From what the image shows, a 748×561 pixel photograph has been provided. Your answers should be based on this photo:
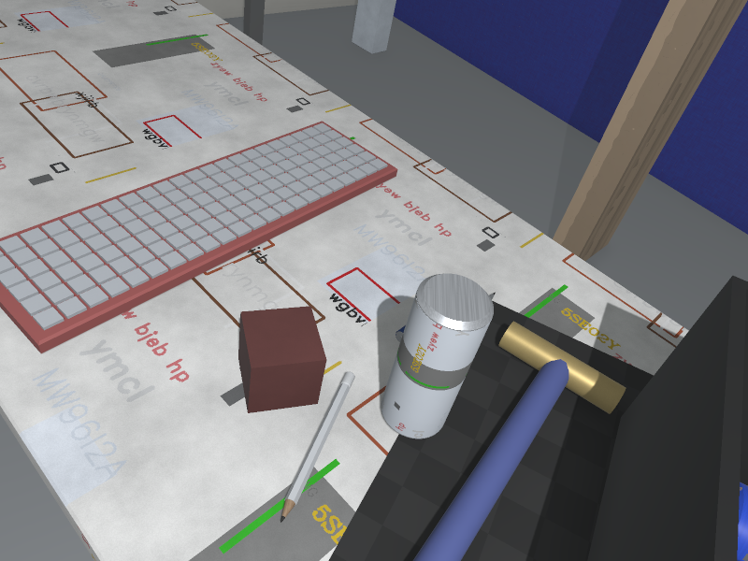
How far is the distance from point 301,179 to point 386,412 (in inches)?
12.30

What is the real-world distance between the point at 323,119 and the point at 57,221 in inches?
14.86

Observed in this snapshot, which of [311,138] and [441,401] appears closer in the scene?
[441,401]

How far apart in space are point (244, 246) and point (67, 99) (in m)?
0.341

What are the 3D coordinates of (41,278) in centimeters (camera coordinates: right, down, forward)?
(-27.5, -0.2, 50.7)

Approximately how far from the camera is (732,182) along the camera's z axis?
95.68 inches

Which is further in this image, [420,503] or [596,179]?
[596,179]

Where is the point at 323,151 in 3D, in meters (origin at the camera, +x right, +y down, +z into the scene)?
(-0.059, -0.153, 0.727)

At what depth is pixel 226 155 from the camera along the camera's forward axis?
69.0 centimetres

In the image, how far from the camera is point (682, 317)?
199.1 centimetres

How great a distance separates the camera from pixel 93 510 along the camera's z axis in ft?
1.298

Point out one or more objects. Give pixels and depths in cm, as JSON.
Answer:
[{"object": "pencil", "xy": [317, 445], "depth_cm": 45.0}, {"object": "keyboard", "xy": [174, 230], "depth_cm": 57.9}]

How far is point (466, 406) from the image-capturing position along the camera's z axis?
0.512 m

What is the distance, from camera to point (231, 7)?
9.971 ft

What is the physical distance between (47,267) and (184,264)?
0.111 metres

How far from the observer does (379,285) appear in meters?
0.600

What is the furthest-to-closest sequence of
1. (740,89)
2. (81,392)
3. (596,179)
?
1. (740,89)
2. (596,179)
3. (81,392)

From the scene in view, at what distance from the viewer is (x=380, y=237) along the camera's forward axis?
25.79 inches
